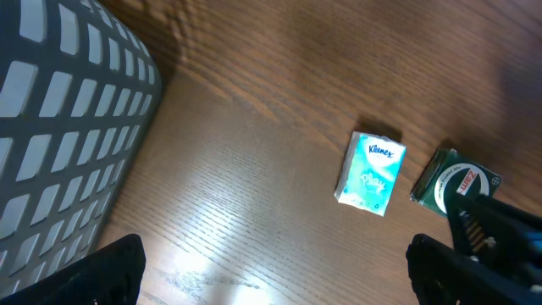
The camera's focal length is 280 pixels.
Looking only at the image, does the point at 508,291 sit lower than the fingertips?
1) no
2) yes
2)

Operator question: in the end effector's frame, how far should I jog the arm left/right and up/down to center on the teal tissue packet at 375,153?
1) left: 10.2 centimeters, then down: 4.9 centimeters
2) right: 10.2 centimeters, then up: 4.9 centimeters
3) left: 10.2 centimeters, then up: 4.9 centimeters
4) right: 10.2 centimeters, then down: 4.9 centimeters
4)

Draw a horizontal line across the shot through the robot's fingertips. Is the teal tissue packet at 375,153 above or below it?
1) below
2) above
2)

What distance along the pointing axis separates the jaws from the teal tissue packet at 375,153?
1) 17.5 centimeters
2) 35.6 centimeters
1)

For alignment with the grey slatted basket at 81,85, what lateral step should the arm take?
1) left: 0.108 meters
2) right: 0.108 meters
1)

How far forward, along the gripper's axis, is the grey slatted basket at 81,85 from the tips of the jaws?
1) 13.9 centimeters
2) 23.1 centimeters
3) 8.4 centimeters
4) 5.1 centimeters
3)

